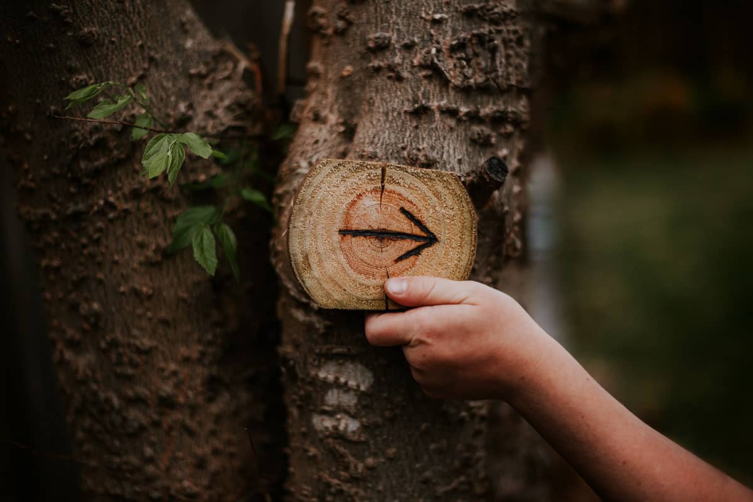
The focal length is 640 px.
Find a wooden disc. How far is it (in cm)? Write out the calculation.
Pixel: (376, 229)
Endpoints: (287, 245), (474, 214)
Span in pixels = sqrt((474 - 287)^2 + (245 - 214)^2) = 190 px
Real span: about 13.0 cm
Depth = focal length * real span / span in pixels = 640 * 13.0 / 190 = 43.8 cm
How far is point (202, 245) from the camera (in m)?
0.480
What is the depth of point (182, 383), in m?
0.534
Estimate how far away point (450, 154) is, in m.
0.485
